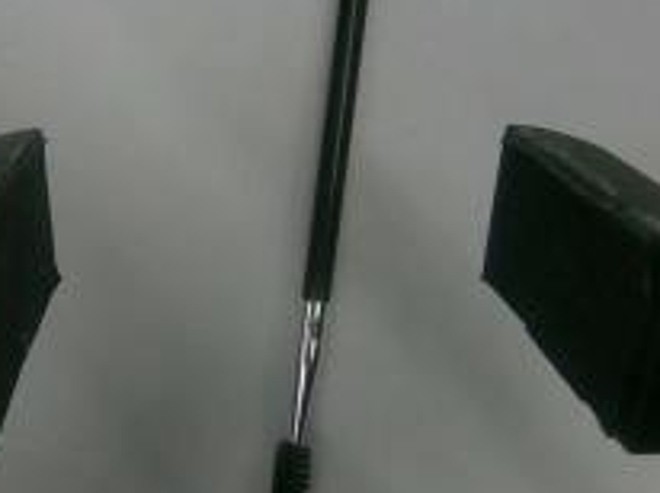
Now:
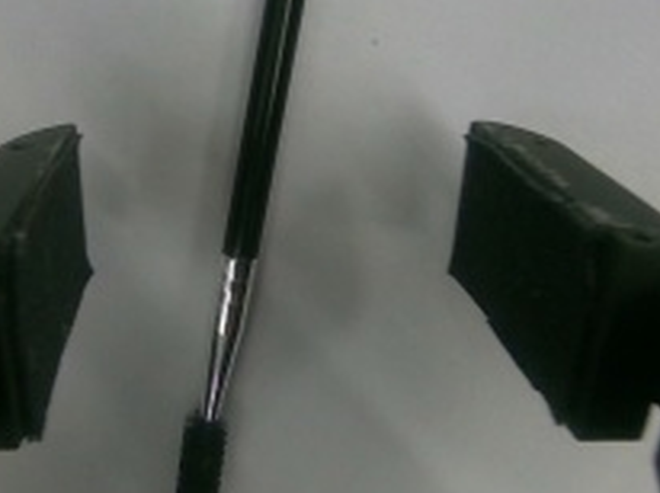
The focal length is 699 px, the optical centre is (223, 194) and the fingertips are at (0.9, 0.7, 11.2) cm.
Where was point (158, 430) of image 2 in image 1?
[251, 460]
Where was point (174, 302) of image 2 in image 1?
[259, 340]
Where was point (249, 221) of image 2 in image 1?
[324, 265]
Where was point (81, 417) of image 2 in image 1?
[167, 450]
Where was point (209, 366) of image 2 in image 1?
[294, 398]
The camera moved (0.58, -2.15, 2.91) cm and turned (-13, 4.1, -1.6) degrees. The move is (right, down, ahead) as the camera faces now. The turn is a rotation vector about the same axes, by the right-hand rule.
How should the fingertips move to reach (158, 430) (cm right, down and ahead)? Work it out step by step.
In image 1: (251, 460)
Lens distortion: small
Without the rotation = (251, 460) rotated by (13, -4.1, 1.6) degrees = (196, 290)
Disparity in y = 290 − 430 = -140 px
Pixels from centre = 290 − 194 = 96 px
Depth = (focal length × move down − pixels from centre × move ahead) / disparity = (699 × (-2.15) − 96 × 2.91) / (-140) = (-1502.85 − 279.36) / (-140) = -1782.21 / (-140) = 12.7 cm
Right of the camera = (x − centre x) × depth / focal length = (158 − 223) × 12.7 / 699 = -1.2 cm
Down from the camera = (y − centre y) × depth / focal length = (430 − 194) × 12.7 / 699 = 4.3 cm
From the fingertips = (right, down, depth) − fingertips = (-1.2, 4.3, 12.7) − (0.9, 0.7, 11.2) = (-2.1, 3.6, 1.5) cm
Is that point where the fingertips would close? no
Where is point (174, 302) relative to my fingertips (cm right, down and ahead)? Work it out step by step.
In image 1: (259, 340)
Lens distortion: small
Without the rotation = (259, 340) rotated by (13, -4.1, 1.6) degrees = (207, 179)
Disparity in y = 179 − 302 = -123 px
Pixels from centre = 179 − 194 = -15 px
Depth = (focal length × move down − pixels from centre × move ahead) / disparity = (699 × (-2.15) − (-15) × 2.91) / (-123) = (-1502.85 − (-43.65)) / (-123) = -1459.2 / (-123) = 11.9 cm
Right of the camera = (x − centre x) × depth / focal length = (174 − 223) × 11.9 / 699 = -0.8 cm
Down from the camera = (y − centre y) × depth / focal length = (302 − 194) × 11.9 / 699 = 1.8 cm
From the fingertips = (right, down, depth) − fingertips = (-0.8, 1.8, 11.9) − (0.9, 0.7, 11.2) = (-1.7, 1.1, 0.7) cm
Is that point where the fingertips would close? maybe
